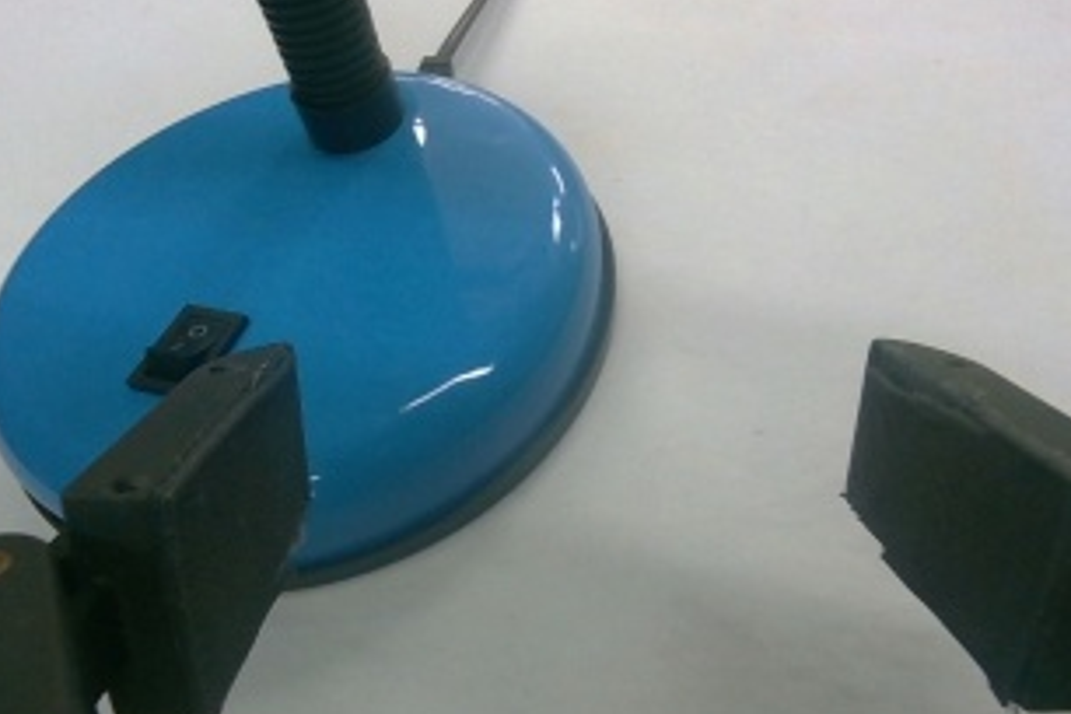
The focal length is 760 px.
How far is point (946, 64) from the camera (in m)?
0.211
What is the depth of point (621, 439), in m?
0.151
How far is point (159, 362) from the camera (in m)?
0.143
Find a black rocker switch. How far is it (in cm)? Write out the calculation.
Pixel: (201, 334)
Endpoints: (144, 390), (221, 313)
Size in the image = √((221 − 144)² + (390 − 313)²) = 109 px
Actual size ≈ 2.0 cm
Distance from the camera = focal length × actual size ÷ size in the image = 760 × 2.0 ÷ 109 = 13.9 cm
